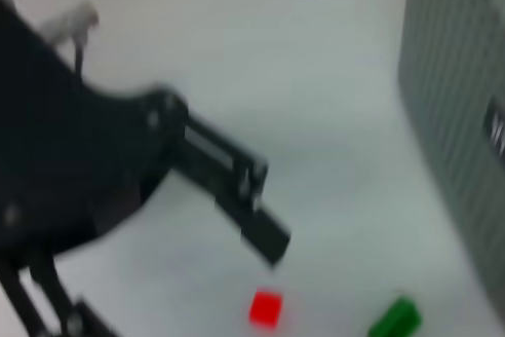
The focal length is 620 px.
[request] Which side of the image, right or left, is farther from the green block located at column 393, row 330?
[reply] left
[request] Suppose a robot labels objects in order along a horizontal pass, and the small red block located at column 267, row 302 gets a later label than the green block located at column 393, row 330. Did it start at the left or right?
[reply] right
